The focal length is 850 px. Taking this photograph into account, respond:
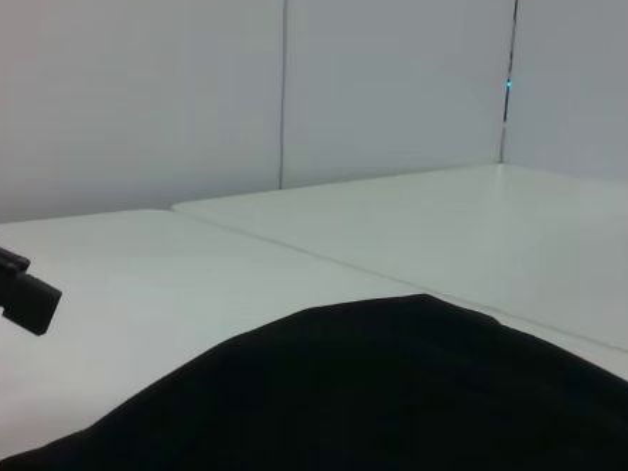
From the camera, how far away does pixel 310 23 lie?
1.019 metres

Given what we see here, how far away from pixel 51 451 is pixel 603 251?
56.1cm

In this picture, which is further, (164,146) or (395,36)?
(395,36)

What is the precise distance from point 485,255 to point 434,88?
0.476 meters

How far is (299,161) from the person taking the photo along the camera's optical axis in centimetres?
105.4

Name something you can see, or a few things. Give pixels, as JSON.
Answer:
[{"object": "shirt", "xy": [423, 440]}]

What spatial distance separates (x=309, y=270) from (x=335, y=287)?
4.7cm

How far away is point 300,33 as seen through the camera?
3.326ft

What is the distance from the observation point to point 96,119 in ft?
2.905

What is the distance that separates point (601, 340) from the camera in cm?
53.4

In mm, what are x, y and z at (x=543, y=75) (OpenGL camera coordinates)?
(320, 223, -1193)

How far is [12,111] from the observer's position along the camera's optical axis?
83.4cm

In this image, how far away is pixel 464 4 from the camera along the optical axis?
116.2 cm

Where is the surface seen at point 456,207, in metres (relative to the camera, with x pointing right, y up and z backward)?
(0.158, 0.031, -0.949)

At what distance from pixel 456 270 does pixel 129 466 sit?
384mm

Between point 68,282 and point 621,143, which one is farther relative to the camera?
point 621,143

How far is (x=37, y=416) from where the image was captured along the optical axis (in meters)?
0.400

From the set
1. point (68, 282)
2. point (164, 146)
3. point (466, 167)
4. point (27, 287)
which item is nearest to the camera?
point (27, 287)
